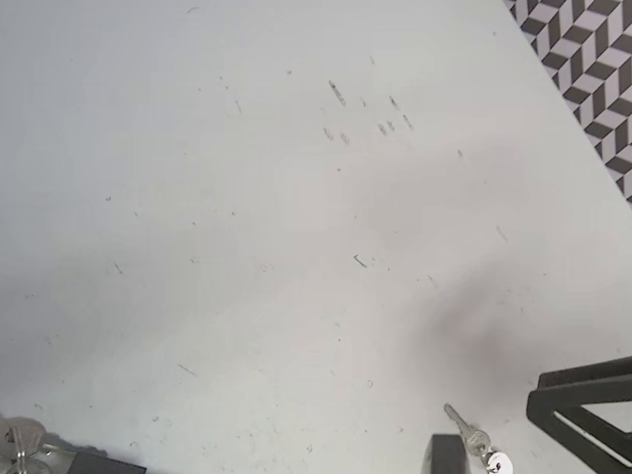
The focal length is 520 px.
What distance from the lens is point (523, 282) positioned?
40.9cm

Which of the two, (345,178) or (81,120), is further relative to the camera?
(345,178)

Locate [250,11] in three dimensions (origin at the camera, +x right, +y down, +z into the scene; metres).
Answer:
(-0.041, -0.152, 0.431)

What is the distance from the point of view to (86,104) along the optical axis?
0.338 meters

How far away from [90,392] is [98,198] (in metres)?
0.099

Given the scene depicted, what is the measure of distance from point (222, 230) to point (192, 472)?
131 millimetres

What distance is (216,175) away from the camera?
34.7 centimetres

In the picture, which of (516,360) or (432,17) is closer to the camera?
(516,360)

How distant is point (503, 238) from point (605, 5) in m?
0.339

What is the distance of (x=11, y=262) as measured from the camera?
0.917 ft

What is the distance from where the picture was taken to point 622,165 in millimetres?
599

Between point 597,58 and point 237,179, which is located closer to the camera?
point 237,179

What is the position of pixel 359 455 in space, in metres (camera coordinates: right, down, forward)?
(0.026, 0.119, 0.287)

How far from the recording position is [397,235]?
381 mm

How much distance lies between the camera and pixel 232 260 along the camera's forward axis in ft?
1.053

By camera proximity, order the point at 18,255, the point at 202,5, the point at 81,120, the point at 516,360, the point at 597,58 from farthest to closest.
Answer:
the point at 597,58 > the point at 202,5 > the point at 516,360 > the point at 81,120 > the point at 18,255

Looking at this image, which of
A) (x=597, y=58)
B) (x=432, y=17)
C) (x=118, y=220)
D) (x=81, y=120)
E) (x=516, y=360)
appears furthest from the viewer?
(x=597, y=58)

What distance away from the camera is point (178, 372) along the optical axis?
0.912ft

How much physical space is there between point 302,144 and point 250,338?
147mm

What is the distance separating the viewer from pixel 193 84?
1.230ft

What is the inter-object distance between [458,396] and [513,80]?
35.8 centimetres

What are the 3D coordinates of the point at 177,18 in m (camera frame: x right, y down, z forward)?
(-0.085, -0.132, 0.398)

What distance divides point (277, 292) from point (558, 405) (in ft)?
0.565
